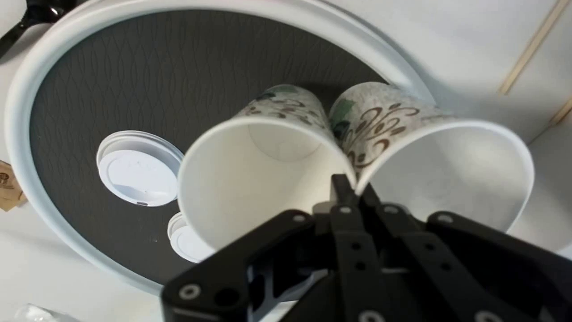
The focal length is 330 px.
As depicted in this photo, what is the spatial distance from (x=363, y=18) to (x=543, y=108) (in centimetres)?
18.7

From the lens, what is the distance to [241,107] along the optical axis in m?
0.28

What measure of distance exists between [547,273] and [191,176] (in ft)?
0.53

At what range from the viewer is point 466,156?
0.665 feet

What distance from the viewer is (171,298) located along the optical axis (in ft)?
0.27

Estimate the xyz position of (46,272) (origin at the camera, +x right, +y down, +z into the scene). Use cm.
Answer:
(-37.2, 16.9, 50.4)

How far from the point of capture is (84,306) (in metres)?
0.57

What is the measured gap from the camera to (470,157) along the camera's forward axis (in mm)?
200

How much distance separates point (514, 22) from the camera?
0.25 metres

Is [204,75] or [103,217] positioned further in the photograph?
[103,217]

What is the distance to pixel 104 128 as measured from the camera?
0.30 meters

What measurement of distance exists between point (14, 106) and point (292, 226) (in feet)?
0.96

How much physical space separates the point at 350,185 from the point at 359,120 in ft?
0.19

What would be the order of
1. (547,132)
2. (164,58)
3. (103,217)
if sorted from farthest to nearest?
(103,217) > (547,132) > (164,58)

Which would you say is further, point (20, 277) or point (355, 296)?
point (20, 277)

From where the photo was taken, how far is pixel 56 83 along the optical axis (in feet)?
0.89

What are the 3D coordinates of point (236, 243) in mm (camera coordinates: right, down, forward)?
(-17, 26, 105)

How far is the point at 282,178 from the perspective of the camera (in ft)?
0.88

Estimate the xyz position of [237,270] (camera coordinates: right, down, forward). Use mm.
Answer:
(-14, 31, 92)

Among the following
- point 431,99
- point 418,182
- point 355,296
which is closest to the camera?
point 355,296

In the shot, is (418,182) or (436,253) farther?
(418,182)

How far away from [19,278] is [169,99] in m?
0.47

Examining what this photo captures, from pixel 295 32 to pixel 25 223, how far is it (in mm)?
435
